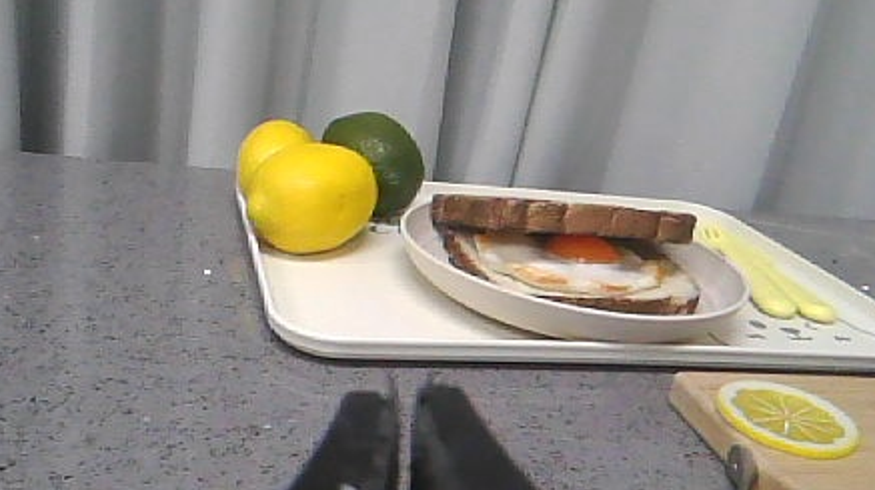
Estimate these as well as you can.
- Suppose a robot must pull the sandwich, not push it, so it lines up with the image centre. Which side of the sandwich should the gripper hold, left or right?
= left
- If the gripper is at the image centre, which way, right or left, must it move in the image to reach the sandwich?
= right
